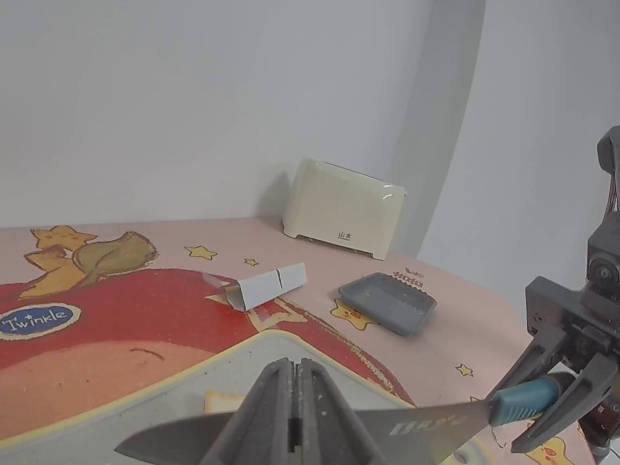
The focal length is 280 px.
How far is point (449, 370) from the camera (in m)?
0.24
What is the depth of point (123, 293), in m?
0.22
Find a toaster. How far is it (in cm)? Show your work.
Pixel: (337, 206)
Edge pixels: (290, 194), (396, 225)
Size in the image = sqrt((396 - 290)^2 + (225 - 194)^2) = 110 px
True size: about 23.5 cm
Distance = focal length * true size / size in the image = 280 * 23.5 / 110 = 59.8 cm
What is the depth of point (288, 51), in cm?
53.2
